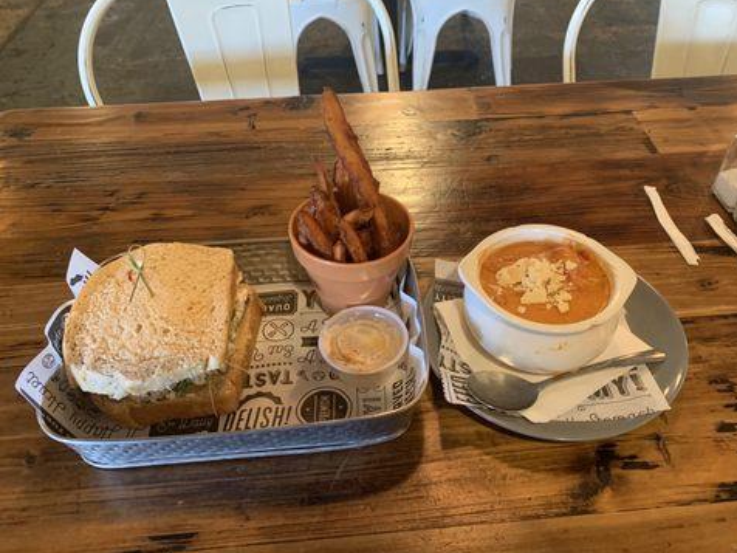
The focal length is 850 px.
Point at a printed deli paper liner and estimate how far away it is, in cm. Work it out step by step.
Location: (270, 374)
Edges: (16, 383), (425, 361)
Apparent size = √((425 − 16)² + (383 − 361)²) = 410 px
Physical size ≈ 34.0 cm
Distance = focal length × physical size ÷ apparent size = 850 × 34.0 ÷ 410 = 70.5 cm
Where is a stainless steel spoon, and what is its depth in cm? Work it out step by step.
Location: (528, 391)
Edges: (474, 397), (666, 355)
Apparent size = √((666 − 474)² + (397 − 355)²) = 197 px
Physical size ≈ 15.6 cm
Distance = focal length × physical size ÷ apparent size = 850 × 15.6 ÷ 197 = 67.3 cm
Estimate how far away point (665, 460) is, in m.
0.661
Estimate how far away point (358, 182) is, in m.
0.718
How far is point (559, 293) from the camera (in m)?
0.693
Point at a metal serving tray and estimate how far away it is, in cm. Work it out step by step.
Location: (260, 440)
Edges: (87, 462), (421, 329)
Apparent size = √((421 − 87)² + (462 − 329)²) = 360 px
Physical size ≈ 27.2 cm
Distance = focal length × physical size ÷ apparent size = 850 × 27.2 ÷ 360 = 64.2 cm
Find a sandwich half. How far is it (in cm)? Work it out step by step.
Location: (163, 335)
Edges: (70, 381), (253, 290)
Apparent size = √((253 − 70)² + (381 − 290)²) = 204 px
Physical size ≈ 16.5 cm
Distance = focal length × physical size ÷ apparent size = 850 × 16.5 ÷ 204 = 68.8 cm
